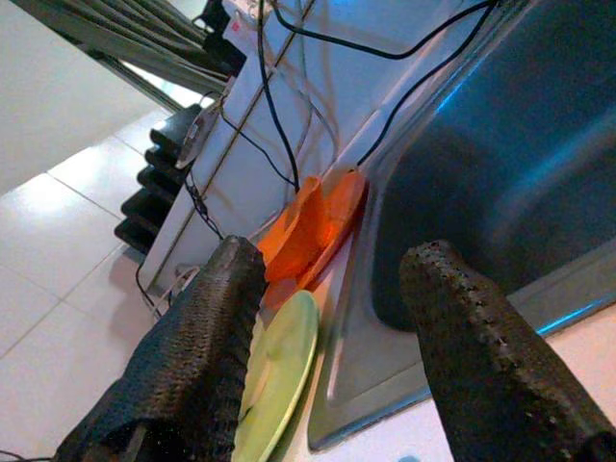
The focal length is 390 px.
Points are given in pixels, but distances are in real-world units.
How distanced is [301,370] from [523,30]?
39.6 cm

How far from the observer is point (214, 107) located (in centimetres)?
60.3

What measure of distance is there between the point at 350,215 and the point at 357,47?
20.3 centimetres

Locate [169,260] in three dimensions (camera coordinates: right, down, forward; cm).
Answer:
(-31.6, 7.9, 87.9)

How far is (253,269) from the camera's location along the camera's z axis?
9.1cm

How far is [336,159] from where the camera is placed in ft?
2.069

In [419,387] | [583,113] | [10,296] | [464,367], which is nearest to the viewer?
[464,367]

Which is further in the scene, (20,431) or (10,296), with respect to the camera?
(10,296)

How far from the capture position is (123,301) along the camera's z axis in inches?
35.20

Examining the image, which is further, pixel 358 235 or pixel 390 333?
pixel 358 235

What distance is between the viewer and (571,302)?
0.473 ft

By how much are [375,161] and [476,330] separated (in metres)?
0.479

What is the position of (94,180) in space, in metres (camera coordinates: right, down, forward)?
(-0.581, -0.124, 1.046)

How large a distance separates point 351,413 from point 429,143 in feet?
1.122

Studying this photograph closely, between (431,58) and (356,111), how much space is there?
0.421 ft

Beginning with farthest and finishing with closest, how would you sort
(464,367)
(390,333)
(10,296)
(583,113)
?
(10,296) → (583,113) → (390,333) → (464,367)

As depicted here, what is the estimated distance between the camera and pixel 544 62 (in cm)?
39.6

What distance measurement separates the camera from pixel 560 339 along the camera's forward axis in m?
0.142

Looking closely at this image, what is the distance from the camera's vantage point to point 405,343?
0.231 m

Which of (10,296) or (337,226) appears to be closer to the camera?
(337,226)

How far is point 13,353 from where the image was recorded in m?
0.738

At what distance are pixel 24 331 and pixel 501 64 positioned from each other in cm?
93.9

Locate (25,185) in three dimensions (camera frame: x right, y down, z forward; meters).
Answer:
(-0.696, -0.100, 0.943)
